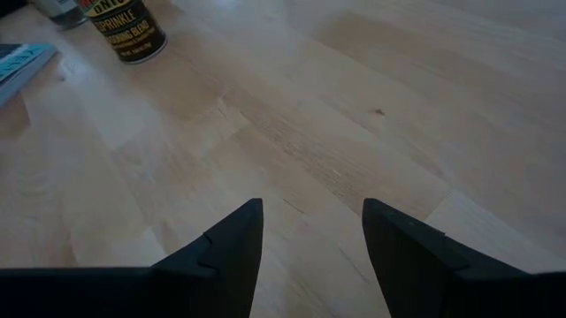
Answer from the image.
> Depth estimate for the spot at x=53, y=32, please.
33.1 cm
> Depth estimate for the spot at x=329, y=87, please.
19.7 cm
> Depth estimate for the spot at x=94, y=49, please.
29.2 cm
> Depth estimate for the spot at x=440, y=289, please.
6.0 cm
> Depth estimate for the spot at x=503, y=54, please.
18.3 cm
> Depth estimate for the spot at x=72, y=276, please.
3.5 cm
